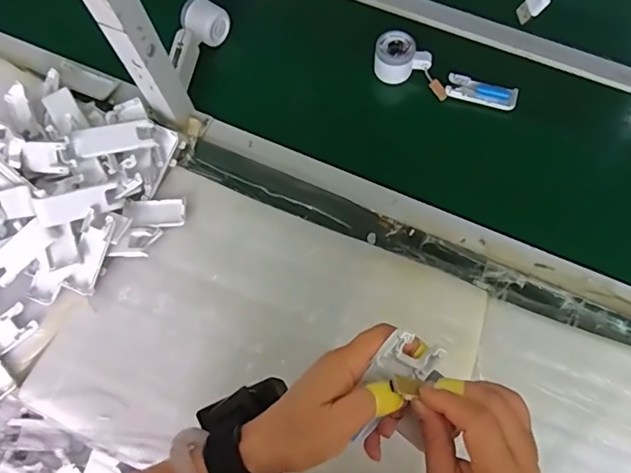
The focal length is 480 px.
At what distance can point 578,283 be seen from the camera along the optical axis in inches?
23.84

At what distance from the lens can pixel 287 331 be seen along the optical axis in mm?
612

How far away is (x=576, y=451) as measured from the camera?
1.782 ft

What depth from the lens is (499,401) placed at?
0.968 feet

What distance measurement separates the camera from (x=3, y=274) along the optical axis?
0.639m

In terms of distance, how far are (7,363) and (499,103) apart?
753 millimetres

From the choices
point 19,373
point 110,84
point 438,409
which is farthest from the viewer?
point 110,84

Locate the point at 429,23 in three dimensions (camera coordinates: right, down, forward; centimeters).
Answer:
(19.4, -35.9, 82.4)

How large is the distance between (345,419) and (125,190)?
1.587ft

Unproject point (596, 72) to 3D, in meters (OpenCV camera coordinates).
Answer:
(0.450, -0.261, 0.762)

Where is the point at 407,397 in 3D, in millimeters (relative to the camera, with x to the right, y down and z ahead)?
(60, 105, 306)

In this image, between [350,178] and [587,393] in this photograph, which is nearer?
[587,393]

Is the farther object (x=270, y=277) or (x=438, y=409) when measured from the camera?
(x=270, y=277)

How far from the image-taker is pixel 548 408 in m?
0.559

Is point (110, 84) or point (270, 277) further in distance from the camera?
point (110, 84)

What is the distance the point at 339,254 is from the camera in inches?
25.29

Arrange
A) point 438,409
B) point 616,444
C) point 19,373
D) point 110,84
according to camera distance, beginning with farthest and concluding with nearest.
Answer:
point 110,84
point 19,373
point 616,444
point 438,409

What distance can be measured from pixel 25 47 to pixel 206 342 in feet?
1.901

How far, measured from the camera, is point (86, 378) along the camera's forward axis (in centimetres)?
61.4

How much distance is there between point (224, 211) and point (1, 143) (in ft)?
1.050

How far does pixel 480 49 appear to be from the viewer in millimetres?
806

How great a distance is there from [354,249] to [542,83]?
44.1 cm
